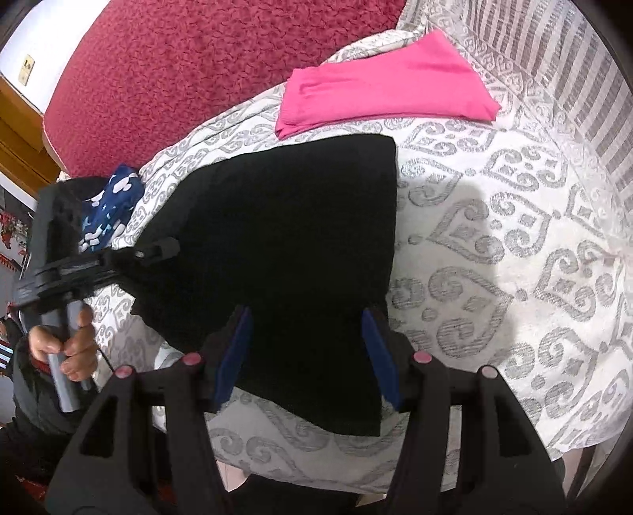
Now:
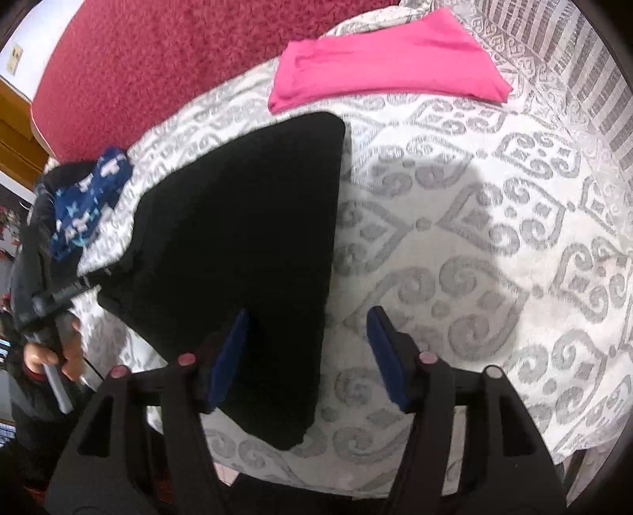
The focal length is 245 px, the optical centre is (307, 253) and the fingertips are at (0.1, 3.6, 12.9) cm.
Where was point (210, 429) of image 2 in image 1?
[219, 428]
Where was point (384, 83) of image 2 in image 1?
[382, 108]
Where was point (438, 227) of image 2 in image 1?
[428, 241]
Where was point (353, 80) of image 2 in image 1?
[354, 106]
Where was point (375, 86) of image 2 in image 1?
[374, 111]
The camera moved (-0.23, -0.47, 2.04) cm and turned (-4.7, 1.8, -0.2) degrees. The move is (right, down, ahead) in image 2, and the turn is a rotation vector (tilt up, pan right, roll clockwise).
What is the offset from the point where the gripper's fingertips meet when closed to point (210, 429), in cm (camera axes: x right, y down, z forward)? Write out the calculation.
Same point in image 1: (219, 428)
Lens distortion: too large to triangulate
Depth by eye ~ 13.8 cm
Right of the camera ~ -7.3 cm
Down from the camera ~ 13.1 cm
From the fingertips = (right, down, depth) - fingertips = (-7.3, 13.1, 13.8) - (0.1, 3.6, 12.9) = (-7.4, 9.5, 0.9) cm
If I closed now, would that point be between the fingertips? no
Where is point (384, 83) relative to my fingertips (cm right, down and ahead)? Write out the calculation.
Same point in image 1: (382, 108)
Lens distortion: too large to triangulate
Depth by eye ~ 19.9 cm
Right of the camera ~ 8.0 cm
Down from the camera ~ -17.6 cm
From the fingertips = (right, down, depth) - fingertips = (8.0, -17.6, 19.9) - (0.1, 3.6, 12.9) = (7.9, -21.2, 7.0) cm
If I closed now, would that point be between the fingertips? no
